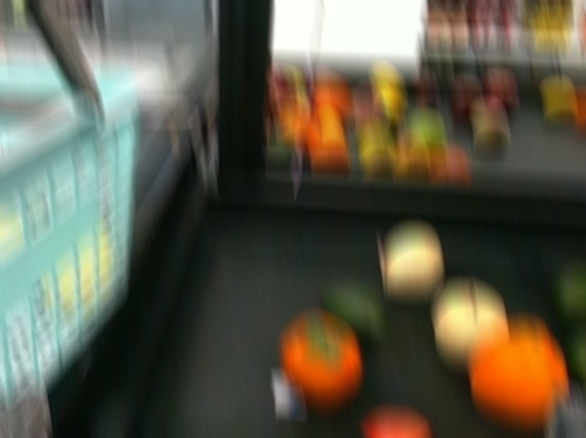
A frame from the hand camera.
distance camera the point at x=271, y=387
Roughly 69.1 cm

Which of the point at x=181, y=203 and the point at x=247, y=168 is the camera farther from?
The point at x=247, y=168

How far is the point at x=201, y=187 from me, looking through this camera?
Roughly 100.2 cm

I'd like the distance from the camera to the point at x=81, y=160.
Roughly 40.9 cm

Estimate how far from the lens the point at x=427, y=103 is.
Roughly 172.6 cm

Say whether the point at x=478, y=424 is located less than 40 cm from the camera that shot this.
No

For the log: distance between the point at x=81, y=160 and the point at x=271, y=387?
Roughly 38.1 cm

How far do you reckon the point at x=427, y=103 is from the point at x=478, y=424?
Roughly 119.1 cm

